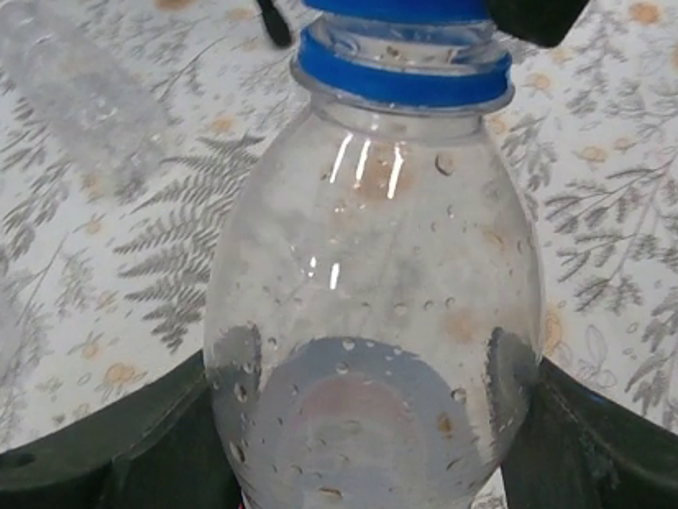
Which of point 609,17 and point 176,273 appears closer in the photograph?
point 176,273

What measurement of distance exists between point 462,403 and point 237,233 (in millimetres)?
43

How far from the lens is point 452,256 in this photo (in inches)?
3.54

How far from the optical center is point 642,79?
0.396 metres

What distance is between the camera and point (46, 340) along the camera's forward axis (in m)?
0.388

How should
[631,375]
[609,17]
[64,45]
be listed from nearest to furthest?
1. [631,375]
2. [609,17]
3. [64,45]

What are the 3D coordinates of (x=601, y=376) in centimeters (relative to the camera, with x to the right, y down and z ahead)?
(12.9, 6.0, 30.6)

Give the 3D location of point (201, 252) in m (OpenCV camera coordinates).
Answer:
(-0.083, -0.001, 0.397)

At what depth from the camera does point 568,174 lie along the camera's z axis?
370mm

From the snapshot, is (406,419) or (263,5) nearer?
(406,419)

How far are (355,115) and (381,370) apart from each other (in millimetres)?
35

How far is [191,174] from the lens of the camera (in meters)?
0.433

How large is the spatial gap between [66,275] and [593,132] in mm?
337

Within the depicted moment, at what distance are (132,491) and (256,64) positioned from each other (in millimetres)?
436

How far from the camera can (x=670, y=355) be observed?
0.304m

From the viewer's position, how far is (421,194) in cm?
8.8

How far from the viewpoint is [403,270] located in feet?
0.290

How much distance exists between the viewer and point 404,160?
87 millimetres

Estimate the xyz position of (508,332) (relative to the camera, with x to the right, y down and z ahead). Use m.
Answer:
(0.026, 0.012, 0.097)

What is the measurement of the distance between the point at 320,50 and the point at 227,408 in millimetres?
56

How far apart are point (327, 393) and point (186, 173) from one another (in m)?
0.364

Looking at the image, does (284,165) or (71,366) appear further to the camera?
(71,366)

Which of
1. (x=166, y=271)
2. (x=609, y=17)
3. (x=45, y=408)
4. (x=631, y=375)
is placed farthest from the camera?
(x=609, y=17)
